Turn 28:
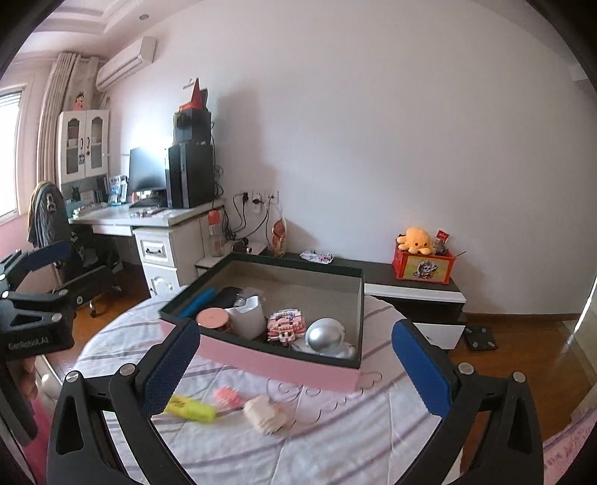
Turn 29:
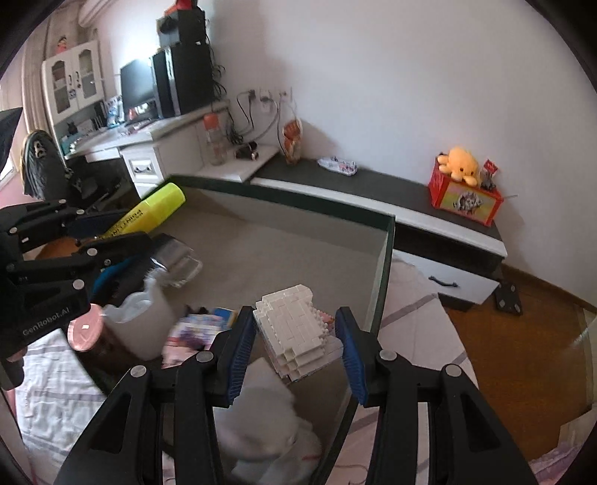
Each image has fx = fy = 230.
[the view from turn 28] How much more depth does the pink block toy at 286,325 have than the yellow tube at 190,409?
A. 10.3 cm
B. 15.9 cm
A
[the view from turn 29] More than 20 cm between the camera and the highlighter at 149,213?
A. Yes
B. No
B
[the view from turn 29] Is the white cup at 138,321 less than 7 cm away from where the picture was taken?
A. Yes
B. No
B
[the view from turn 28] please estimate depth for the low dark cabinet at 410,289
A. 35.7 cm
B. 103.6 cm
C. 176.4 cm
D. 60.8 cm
B
